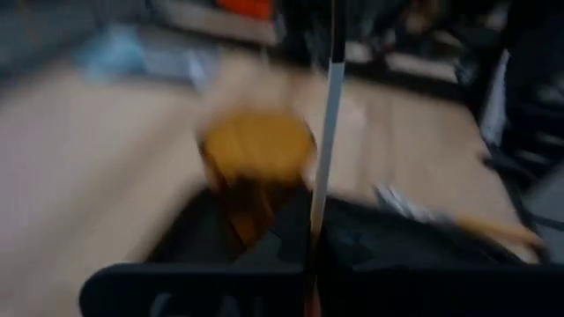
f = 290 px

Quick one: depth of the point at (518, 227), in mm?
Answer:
348
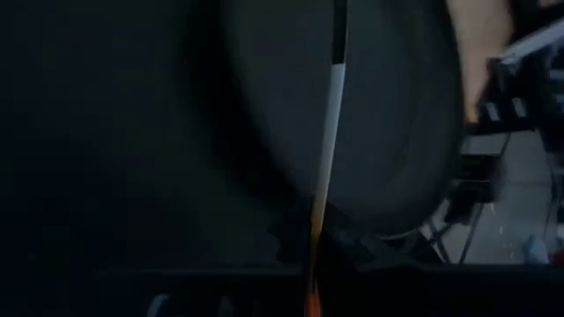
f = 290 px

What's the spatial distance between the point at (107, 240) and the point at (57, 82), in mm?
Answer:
70
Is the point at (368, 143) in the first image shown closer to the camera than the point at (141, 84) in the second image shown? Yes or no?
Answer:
no
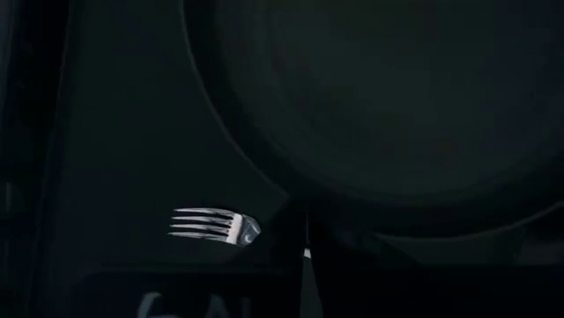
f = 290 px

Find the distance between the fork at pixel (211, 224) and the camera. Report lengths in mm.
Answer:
192
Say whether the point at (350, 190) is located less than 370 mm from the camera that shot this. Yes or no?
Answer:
yes
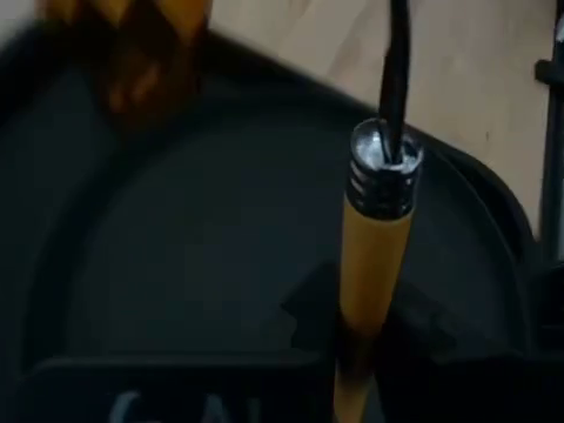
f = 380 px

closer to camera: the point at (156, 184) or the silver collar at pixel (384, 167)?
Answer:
silver collar at pixel (384, 167)
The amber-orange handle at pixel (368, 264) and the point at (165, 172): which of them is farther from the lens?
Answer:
point at (165, 172)
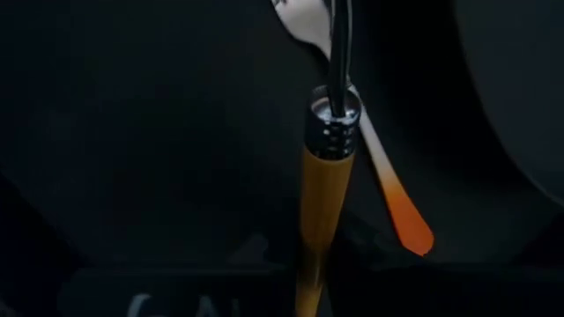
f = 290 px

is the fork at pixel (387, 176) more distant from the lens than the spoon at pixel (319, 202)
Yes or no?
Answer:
yes
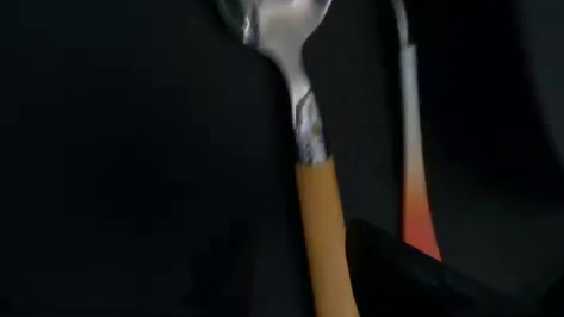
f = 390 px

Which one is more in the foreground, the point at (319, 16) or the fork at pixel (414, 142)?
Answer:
point at (319, 16)
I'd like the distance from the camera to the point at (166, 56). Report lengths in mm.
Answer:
116
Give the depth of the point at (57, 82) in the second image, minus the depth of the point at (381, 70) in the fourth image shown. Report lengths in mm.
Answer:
-210
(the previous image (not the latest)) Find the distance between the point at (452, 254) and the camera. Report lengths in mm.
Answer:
173
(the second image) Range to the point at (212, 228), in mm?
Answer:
156
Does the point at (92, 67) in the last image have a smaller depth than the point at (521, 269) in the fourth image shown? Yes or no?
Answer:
yes
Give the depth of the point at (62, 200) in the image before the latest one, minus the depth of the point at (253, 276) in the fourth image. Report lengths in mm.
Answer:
-104
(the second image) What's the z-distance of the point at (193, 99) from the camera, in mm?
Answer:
150
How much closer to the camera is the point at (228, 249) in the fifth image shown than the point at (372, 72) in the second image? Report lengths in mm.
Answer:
105
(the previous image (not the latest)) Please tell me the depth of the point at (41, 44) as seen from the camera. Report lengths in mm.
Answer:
110
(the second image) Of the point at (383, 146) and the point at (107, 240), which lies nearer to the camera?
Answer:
point at (107, 240)
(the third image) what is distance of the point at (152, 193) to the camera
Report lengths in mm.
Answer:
190
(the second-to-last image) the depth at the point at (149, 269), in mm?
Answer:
34
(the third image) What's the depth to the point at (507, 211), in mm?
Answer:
166
